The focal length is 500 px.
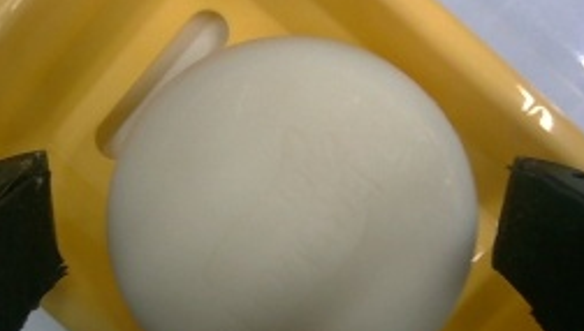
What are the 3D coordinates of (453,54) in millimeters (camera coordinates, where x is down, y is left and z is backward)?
(-21, -29, -97)

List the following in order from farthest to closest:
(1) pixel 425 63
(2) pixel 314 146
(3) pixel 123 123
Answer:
(3) pixel 123 123 → (1) pixel 425 63 → (2) pixel 314 146

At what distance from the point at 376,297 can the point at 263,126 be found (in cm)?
3.1

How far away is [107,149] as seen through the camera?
4.94 inches

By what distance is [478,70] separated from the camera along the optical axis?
0.097 m

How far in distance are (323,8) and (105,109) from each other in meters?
0.059

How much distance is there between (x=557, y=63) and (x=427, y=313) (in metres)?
0.083

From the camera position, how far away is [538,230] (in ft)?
0.277

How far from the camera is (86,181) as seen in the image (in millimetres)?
126

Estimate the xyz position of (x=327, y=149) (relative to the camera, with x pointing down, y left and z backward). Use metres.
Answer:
(-0.003, -0.005, -0.079)

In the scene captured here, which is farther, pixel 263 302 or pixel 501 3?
pixel 501 3

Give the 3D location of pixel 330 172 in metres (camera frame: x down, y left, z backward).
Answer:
(0.001, -0.006, -0.079)

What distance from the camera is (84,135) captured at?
0.410 ft

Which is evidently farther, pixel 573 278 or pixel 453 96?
pixel 453 96

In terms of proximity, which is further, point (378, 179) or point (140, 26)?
point (140, 26)

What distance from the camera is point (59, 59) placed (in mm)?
108

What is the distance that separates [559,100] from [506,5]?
0.027 meters

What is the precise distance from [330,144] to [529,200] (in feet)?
0.112

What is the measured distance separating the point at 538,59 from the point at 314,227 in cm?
8.7

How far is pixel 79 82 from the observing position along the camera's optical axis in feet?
0.392

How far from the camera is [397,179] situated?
0.079m

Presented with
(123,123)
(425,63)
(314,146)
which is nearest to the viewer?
(314,146)

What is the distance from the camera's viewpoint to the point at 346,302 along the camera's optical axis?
0.246 ft
